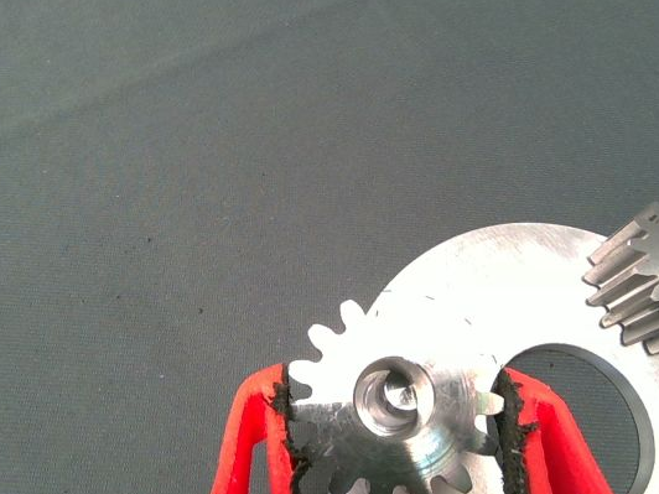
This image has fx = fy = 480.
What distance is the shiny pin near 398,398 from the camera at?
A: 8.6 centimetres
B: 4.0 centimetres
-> A
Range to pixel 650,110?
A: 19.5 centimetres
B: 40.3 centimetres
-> A
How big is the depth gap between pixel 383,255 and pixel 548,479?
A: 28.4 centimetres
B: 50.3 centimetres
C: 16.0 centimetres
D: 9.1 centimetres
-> D
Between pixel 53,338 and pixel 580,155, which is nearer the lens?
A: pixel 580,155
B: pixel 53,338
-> B
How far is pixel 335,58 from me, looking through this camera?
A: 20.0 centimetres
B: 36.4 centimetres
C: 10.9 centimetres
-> A
